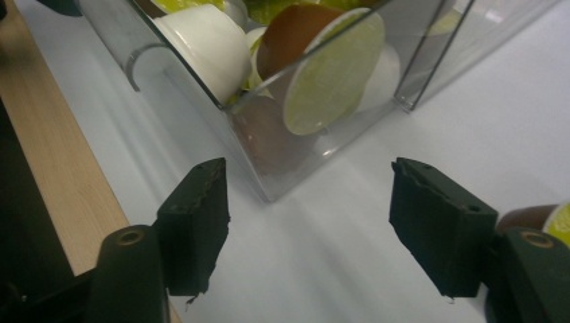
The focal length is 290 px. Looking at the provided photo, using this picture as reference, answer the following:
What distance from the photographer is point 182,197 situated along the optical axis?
75 millimetres

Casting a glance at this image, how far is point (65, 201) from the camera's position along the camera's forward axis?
20.2 cm

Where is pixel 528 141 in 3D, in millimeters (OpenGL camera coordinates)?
(151, 12, -179)

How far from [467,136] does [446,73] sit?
0.05 metres

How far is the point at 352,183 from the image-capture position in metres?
0.17

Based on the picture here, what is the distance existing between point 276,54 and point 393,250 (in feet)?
0.38

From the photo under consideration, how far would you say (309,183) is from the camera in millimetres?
174

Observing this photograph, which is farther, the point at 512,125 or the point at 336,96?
the point at 512,125

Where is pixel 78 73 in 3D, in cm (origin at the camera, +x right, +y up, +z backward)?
(-16.2, 6.9, -22.9)

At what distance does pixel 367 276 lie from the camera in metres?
0.15

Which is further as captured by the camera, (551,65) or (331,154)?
(551,65)

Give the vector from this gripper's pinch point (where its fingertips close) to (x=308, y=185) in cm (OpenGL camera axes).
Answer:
(0.5, -0.8, -6.1)

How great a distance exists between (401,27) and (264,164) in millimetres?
79

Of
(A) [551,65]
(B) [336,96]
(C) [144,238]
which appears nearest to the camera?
(C) [144,238]

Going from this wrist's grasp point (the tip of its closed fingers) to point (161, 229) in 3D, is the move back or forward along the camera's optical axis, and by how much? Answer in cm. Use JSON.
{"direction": "back", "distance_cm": 4.4}

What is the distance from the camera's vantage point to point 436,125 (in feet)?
0.62

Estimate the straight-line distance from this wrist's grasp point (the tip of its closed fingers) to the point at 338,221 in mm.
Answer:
61

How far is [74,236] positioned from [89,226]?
0.035ft

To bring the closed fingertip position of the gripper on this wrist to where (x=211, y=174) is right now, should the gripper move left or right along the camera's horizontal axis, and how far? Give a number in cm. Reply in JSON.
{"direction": "left", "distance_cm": 3.0}

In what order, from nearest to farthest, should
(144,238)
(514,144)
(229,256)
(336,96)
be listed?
(144,238) → (336,96) → (229,256) → (514,144)

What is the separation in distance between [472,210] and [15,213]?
0.27 meters

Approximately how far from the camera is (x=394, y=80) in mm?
159

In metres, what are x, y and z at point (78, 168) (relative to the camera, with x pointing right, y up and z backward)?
(-0.151, -0.006, -0.213)

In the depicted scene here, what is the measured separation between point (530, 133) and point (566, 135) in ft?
0.07

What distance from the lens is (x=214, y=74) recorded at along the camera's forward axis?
122 mm

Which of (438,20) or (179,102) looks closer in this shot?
(438,20)

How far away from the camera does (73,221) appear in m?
0.20
